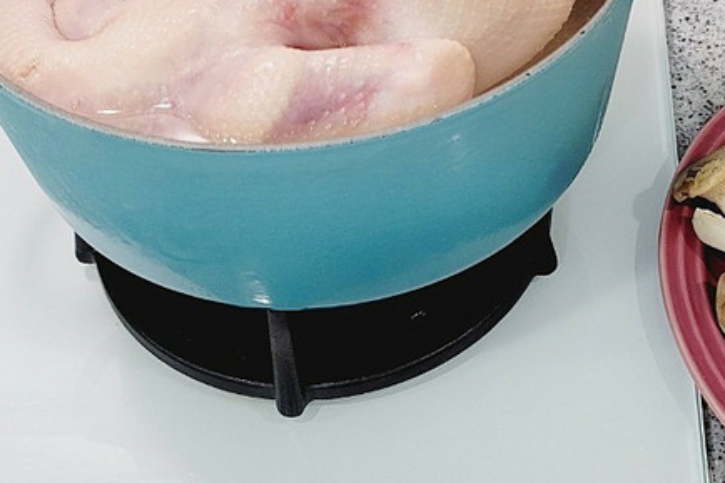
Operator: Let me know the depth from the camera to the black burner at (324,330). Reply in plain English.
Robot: The depth of the black burner at (324,330) is 26.7 in.
